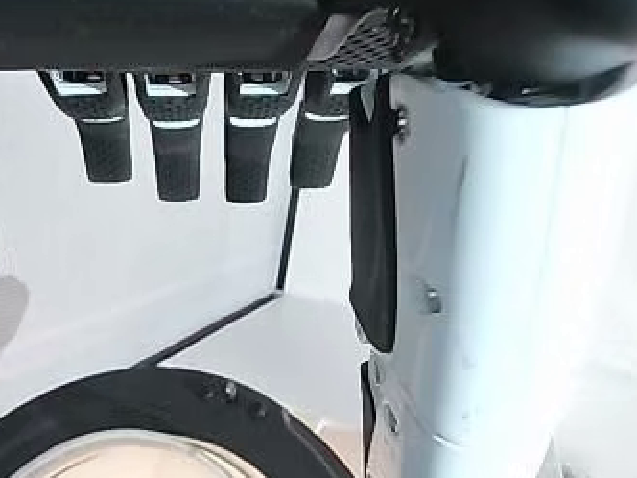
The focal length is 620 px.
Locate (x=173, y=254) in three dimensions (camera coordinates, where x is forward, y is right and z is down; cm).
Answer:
(123.1, -29.4, 3.2)

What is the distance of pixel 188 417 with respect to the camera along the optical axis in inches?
21.35

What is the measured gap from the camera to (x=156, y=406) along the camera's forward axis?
1.803ft

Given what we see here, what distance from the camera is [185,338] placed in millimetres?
1360

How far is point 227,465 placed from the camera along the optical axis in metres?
0.487

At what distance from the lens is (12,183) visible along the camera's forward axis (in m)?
0.778

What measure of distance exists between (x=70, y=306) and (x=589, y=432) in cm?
122.6

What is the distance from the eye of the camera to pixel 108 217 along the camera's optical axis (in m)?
0.994

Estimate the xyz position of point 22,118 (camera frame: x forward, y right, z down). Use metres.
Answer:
(0.767, -0.389, -0.160)

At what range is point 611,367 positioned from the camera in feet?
4.996

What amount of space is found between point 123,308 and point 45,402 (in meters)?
0.551

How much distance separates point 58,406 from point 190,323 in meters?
0.824

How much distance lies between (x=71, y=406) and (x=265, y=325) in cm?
102.4

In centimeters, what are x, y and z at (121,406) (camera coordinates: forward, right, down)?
(55.0, -18.0, 15.5)

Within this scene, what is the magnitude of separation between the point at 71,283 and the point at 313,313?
889 millimetres

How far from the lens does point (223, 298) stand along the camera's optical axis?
59.32 inches

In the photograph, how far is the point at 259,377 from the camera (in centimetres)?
128.3
